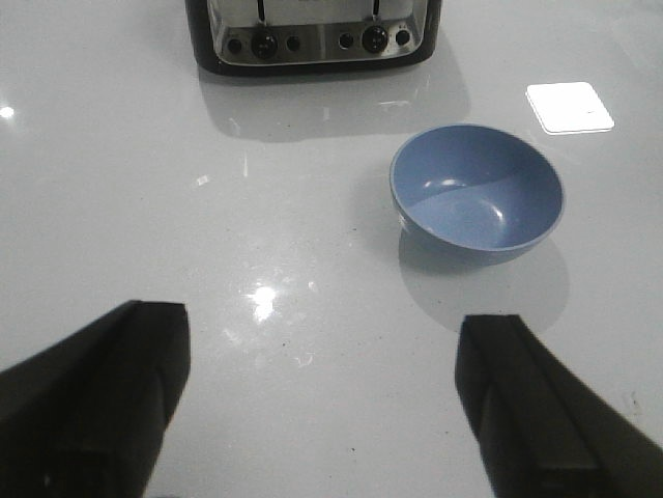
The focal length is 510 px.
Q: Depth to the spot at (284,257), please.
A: Estimated at 42.3 centimetres.
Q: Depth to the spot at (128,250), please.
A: Estimated at 42.6 centimetres.
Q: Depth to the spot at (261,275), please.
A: Estimated at 41.2 centimetres.
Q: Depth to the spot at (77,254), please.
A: Estimated at 42.3 centimetres.
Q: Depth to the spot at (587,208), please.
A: Estimated at 46.2 centimetres.
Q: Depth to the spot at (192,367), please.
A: Estimated at 36.4 centimetres.
